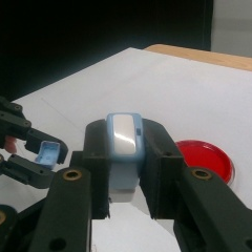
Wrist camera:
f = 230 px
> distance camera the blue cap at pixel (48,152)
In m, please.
approximately 0.193 metres
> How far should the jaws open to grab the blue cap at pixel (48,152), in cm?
approximately 1.7 centimetres
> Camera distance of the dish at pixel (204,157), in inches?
approximately 9.7 inches
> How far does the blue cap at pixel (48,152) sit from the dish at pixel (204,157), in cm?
approximately 16.5 centimetres
